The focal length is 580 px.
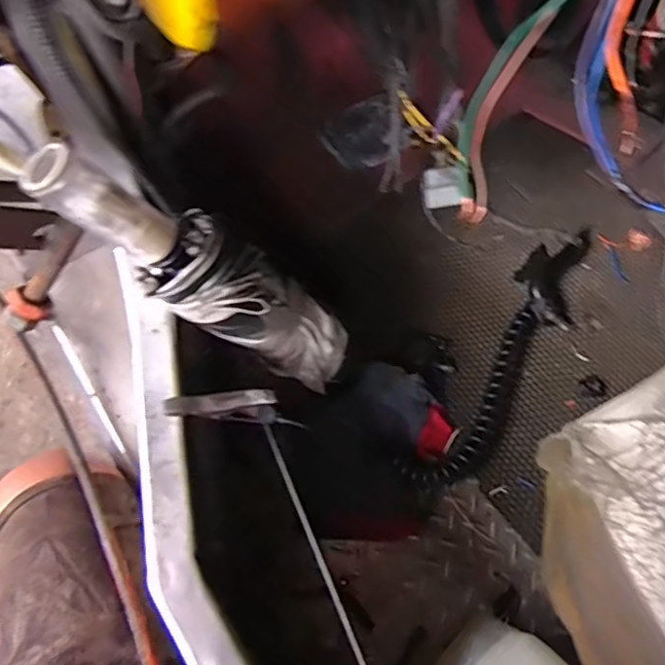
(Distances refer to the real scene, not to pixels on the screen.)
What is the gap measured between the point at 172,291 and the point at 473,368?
1.107 ft

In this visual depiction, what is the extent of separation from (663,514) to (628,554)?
0.022 meters

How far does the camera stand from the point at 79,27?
0.317 meters

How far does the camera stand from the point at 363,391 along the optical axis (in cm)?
56.8

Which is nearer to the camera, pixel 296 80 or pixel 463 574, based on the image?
pixel 463 574

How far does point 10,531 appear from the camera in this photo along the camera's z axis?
54.6cm

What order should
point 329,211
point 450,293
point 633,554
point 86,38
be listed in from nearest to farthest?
point 633,554 < point 86,38 < point 450,293 < point 329,211

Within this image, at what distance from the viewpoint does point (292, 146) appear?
0.656 metres

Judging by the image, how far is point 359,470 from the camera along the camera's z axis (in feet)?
1.968

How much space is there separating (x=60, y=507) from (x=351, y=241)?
1.419 ft

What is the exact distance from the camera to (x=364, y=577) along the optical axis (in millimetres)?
533

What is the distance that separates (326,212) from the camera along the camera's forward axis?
0.715 meters

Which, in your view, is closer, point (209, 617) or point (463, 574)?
point (209, 617)

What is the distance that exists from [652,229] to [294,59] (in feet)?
1.513

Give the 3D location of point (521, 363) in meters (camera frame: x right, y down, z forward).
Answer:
(0.200, 0.033, 0.589)

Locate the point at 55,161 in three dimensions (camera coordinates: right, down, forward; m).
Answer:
(-0.139, -0.087, 0.307)

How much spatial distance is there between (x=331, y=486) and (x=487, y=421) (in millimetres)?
175

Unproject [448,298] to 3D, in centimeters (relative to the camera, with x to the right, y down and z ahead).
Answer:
(13.1, -3.8, 63.5)

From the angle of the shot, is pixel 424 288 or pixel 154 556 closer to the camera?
pixel 154 556

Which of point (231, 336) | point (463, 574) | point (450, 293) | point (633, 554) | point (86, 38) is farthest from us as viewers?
point (450, 293)

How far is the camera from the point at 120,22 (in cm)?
31.9

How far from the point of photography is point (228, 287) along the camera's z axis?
1.291ft
